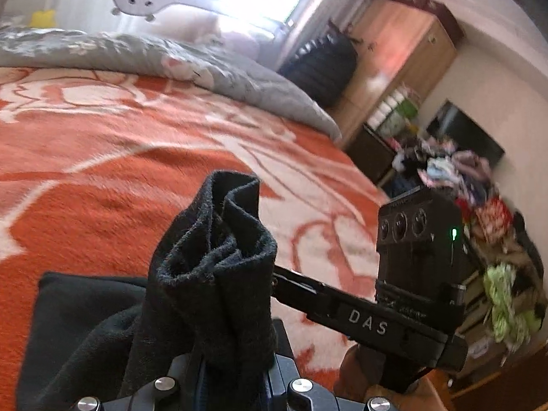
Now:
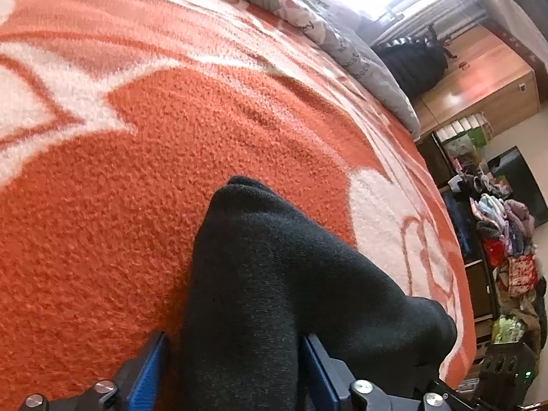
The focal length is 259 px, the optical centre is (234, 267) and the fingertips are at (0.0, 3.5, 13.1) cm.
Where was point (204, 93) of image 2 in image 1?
[71, 202]
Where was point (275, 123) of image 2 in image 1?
[129, 203]
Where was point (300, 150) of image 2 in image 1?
[152, 217]
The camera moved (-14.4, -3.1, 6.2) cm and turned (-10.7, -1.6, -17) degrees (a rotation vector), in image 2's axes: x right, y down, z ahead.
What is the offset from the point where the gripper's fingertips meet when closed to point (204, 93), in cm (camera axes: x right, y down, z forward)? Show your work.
In image 1: (71, 202)
Lens distortion: too large to triangulate
Estimated depth: about 21.4 cm
Right of the camera: about -3.0 cm
Down from the camera: about -17.2 cm
From the fingertips = (right, down, depth) - fingertips = (-3.0, -17.2, 21.4) - (0.0, 3.5, 13.1) = (-3.0, -20.7, 8.3) cm
Between the fingers? no
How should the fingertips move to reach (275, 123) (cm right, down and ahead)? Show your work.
In image 1: (129, 203)
Lens distortion: too large to triangulate
Estimated depth: about 25.4 cm
Right of the camera: about 4.5 cm
Down from the camera: about -16.0 cm
From the fingertips = (right, down, depth) - fingertips = (4.5, -16.0, 25.4) - (0.0, 3.5, 13.1) = (4.5, -19.5, 12.3) cm
Between the fingers? no
